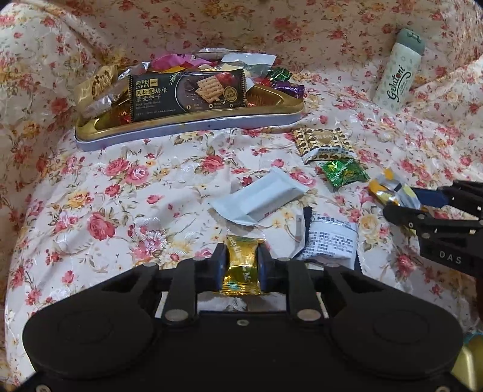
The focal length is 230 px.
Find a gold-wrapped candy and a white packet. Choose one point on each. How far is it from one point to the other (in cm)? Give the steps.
Gold-wrapped candy: pixel (241, 256), depth: about 13.7 cm
White packet: pixel (263, 196), depth: about 18.1 cm
Difference across the image: about 4.1 cm
Depth difference = 18.1 - 13.7 = 4.4 cm
Straight-line distance = sqrt(difference across the image^2 + depth difference^2) = sqrt(4.1^2 + 4.4^2) = 6.0 cm
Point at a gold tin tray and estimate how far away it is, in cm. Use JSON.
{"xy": [181, 121], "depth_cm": 23.0}
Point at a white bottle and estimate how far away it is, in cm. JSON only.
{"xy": [398, 69], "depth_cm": 30.5}
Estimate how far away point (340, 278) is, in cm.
8.0
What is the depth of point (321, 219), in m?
0.17
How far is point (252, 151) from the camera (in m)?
0.24
